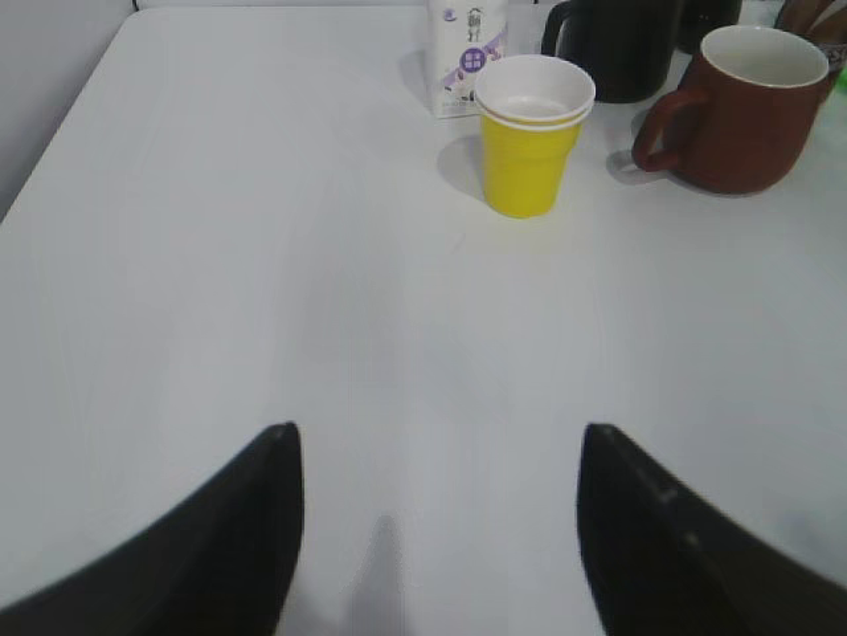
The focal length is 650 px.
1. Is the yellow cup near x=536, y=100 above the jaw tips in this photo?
yes
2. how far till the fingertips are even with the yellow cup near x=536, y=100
343mm
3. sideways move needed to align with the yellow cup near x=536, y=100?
68mm to the right
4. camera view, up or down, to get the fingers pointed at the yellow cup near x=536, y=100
up
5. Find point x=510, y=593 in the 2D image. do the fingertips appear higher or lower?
higher
